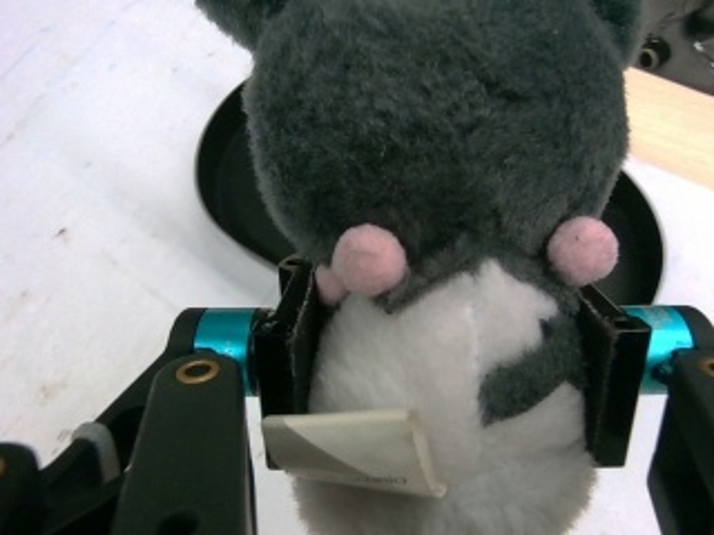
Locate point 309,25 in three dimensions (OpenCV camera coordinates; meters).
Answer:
(-0.007, -0.034, 0.068)

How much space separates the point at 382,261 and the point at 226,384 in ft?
0.092

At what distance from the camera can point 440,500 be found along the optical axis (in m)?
0.074

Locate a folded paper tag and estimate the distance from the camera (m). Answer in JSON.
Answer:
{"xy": [351, 453], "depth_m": 0.072}

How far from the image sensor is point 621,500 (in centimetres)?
24.1

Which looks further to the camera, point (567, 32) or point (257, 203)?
point (257, 203)

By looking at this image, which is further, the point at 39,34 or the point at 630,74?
the point at 39,34

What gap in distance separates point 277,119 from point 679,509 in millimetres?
82

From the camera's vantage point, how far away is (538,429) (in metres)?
0.078

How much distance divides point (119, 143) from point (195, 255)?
0.413 feet

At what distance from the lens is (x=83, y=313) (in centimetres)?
32.9

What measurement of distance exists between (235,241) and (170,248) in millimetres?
59

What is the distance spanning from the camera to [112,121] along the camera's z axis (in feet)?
1.278

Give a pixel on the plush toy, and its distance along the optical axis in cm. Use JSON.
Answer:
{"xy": [440, 201], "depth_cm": 7.1}

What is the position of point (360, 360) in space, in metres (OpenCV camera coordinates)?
(0.001, 0.015, 0.081)

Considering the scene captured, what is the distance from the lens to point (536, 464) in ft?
0.255

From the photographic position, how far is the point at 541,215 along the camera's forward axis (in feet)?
0.243

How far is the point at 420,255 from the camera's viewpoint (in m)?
0.075

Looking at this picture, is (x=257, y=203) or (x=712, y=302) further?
(x=257, y=203)
